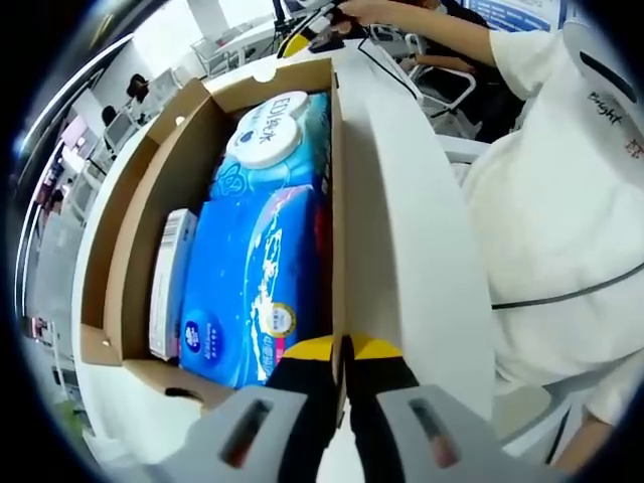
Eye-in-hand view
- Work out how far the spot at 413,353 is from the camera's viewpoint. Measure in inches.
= 5.5
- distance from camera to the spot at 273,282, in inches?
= 4.4
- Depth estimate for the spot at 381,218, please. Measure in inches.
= 7.3
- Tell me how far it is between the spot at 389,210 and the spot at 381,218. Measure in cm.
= 1.1
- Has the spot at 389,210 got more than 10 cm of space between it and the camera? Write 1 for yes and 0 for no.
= 1
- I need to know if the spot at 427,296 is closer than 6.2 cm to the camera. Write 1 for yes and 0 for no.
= 0
